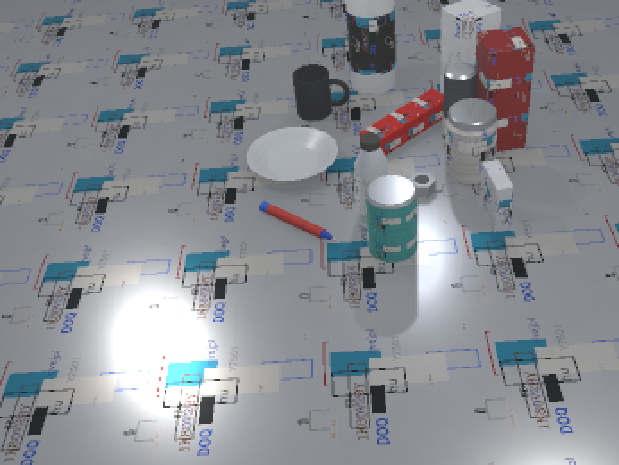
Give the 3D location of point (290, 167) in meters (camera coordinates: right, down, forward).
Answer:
(-0.031, -0.110, 1.375)

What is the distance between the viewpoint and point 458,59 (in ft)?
4.49

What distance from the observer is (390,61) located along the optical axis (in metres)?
1.50

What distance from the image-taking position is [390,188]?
113.6 centimetres

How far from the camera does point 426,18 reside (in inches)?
68.43

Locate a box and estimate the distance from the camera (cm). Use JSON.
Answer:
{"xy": [507, 81], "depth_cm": 127.2}

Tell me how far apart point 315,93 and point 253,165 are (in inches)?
7.42

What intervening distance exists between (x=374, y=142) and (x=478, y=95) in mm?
268

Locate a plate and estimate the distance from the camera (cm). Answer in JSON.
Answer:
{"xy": [292, 152], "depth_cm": 140.6}

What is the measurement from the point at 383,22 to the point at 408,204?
1.534 ft

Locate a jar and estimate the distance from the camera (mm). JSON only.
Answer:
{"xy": [469, 140], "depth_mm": 1237}

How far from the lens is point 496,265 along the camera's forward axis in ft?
3.80

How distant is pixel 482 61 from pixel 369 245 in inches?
14.02

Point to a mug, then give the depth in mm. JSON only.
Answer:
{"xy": [315, 92], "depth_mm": 1442}

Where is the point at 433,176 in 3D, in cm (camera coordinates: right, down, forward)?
(20.4, -9.2, 132.7)

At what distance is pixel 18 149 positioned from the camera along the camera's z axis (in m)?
1.50

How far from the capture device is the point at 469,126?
1.22m

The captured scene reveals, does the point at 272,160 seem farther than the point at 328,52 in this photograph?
No

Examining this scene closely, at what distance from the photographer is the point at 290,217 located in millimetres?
1257

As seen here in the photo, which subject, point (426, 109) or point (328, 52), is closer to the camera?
point (426, 109)
